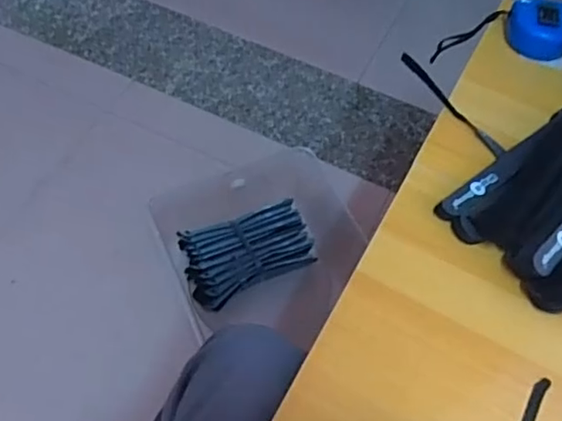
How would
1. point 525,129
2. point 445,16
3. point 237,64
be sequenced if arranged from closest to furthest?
point 525,129 → point 237,64 → point 445,16

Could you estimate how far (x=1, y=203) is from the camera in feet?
3.502

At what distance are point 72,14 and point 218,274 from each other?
0.812m

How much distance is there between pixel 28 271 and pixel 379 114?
0.765m

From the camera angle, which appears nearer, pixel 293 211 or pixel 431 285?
pixel 431 285

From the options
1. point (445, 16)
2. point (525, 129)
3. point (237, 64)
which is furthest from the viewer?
point (445, 16)

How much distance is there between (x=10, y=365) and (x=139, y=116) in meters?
0.545

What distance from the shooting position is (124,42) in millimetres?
1306

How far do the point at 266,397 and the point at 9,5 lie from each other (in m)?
1.272

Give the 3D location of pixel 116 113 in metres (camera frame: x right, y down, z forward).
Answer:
(-0.343, -0.202, 1.192)

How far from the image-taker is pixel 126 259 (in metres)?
1.003

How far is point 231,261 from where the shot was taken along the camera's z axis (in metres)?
0.930

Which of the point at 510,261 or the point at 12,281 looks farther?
the point at 12,281

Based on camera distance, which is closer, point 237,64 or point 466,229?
point 466,229

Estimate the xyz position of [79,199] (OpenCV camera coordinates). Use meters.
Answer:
(-0.382, -0.021, 1.084)

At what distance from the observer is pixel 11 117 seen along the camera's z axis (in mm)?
1186

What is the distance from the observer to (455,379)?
427 mm

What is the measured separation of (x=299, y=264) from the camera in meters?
0.979

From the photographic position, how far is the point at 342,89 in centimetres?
127.8

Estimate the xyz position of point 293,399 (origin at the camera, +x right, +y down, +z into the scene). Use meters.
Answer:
(0.009, 0.133, 0.404)

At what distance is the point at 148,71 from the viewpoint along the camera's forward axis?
1257 millimetres

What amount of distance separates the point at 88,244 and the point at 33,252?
0.096 meters

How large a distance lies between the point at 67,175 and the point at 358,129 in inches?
23.57
